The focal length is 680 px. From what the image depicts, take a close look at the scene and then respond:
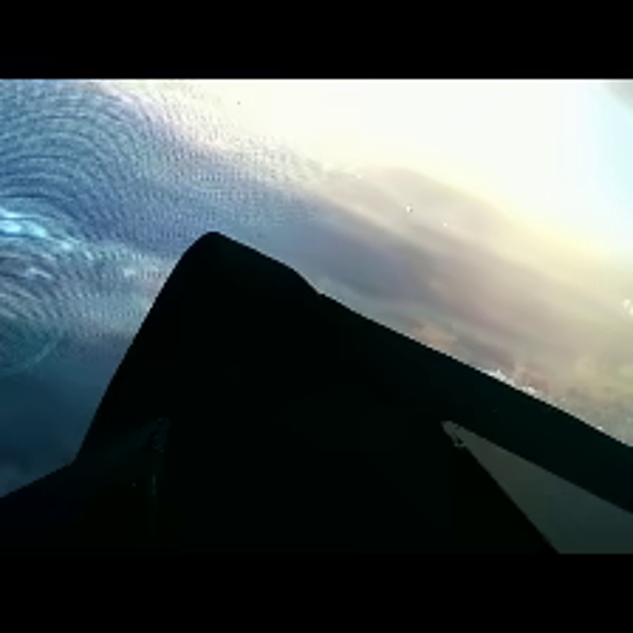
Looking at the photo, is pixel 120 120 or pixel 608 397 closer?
pixel 120 120

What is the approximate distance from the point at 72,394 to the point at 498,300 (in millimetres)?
224

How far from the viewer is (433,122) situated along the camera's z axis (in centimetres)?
31.8

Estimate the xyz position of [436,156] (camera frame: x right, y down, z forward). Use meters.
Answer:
(0.068, -0.082, 0.324)

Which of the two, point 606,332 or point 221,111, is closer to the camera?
point 221,111

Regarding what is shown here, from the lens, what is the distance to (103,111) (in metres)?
0.261

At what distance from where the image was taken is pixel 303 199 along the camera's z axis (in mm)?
304

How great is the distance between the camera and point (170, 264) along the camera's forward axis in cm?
28.9

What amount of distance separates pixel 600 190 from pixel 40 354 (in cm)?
30.0

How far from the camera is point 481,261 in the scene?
355 millimetres

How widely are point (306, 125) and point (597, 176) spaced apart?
176 millimetres

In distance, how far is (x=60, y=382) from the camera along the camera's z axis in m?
0.285

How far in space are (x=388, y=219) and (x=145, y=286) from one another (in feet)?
0.391

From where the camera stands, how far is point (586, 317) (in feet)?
1.306

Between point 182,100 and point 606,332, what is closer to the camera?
point 182,100

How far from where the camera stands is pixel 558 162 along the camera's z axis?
1.164 ft

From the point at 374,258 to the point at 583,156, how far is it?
133 mm

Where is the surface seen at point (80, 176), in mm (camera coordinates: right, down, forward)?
(-83, -59, 264)

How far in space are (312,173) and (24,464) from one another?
0.582 feet

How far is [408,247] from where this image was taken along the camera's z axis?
1.095 ft

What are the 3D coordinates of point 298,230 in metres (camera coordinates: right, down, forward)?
(0.002, -0.045, 0.307)
